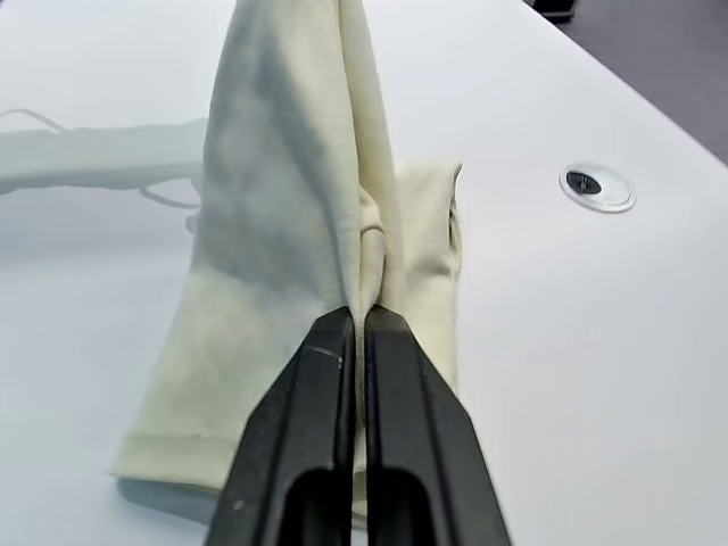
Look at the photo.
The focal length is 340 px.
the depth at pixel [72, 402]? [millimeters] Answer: That's 161 millimeters.
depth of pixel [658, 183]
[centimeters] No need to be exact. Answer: It's about 28 centimeters away.
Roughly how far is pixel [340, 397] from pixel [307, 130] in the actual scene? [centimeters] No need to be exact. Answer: The distance is about 8 centimeters.
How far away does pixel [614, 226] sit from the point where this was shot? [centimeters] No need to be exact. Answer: It's 25 centimeters away.
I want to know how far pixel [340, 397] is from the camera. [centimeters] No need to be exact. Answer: Approximately 6 centimeters.
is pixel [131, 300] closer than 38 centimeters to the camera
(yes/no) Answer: Yes.
